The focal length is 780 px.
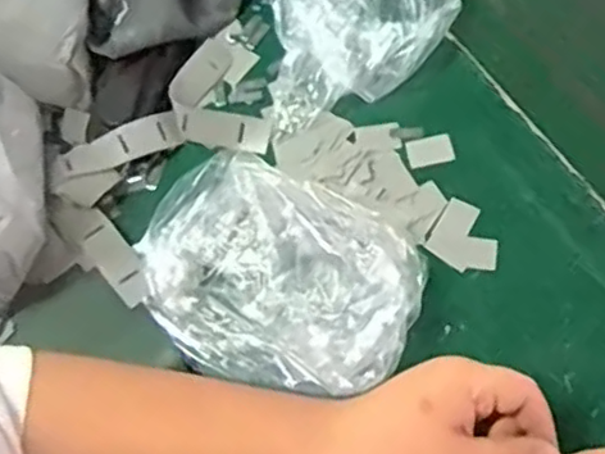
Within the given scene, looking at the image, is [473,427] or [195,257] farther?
[195,257]

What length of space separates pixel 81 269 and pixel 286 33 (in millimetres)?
231

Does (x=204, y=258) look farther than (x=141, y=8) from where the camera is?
No

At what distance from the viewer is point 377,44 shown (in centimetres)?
55.6

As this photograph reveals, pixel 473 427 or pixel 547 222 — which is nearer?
pixel 473 427

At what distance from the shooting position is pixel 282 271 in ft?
1.682

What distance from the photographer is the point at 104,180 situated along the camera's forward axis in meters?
0.568

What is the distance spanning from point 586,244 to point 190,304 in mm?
267

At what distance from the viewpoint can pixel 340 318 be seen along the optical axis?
0.456 metres

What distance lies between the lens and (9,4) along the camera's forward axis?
57.0 centimetres

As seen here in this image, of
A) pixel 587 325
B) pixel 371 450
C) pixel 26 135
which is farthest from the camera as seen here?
pixel 26 135

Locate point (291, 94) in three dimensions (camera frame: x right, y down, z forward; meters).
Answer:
(-0.008, -0.101, 0.595)

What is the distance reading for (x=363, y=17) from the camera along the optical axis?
55.8 centimetres

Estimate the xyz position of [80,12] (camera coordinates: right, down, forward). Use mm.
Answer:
(-163, -159, 597)

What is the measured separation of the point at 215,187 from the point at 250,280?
0.223 ft

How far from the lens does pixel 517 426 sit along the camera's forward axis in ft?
1.371

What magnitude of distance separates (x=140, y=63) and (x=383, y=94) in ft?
0.595

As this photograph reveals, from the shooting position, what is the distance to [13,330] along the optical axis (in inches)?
21.14

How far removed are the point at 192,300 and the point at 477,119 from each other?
24.2 cm

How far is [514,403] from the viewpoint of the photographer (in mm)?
408

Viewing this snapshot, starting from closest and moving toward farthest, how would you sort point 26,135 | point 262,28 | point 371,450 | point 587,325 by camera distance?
point 371,450, point 587,325, point 26,135, point 262,28

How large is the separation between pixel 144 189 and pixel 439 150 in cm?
21.7

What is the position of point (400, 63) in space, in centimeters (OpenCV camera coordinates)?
(7.2, -12.1, 57.1)
